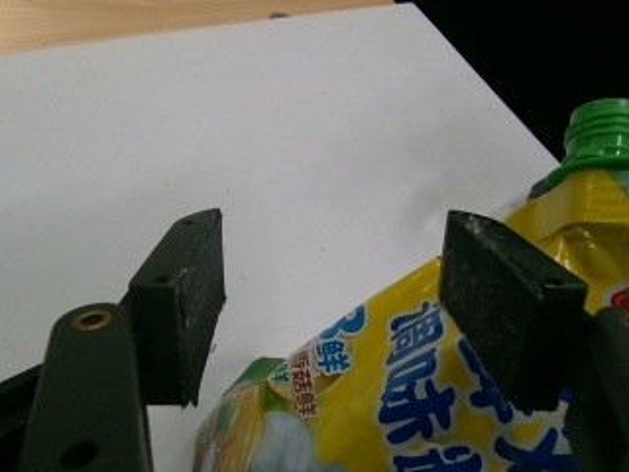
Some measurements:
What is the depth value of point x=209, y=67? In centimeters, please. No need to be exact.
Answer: 31cm
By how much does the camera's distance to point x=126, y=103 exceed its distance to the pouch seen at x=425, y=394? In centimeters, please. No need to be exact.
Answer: 15cm
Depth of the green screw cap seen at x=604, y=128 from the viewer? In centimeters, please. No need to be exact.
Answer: 11cm
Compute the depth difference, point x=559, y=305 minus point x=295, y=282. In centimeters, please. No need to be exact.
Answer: -19cm
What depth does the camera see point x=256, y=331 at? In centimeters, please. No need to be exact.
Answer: 23cm
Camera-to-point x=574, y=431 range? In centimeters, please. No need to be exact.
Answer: 7cm
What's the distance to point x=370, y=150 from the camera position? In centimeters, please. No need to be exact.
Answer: 37cm
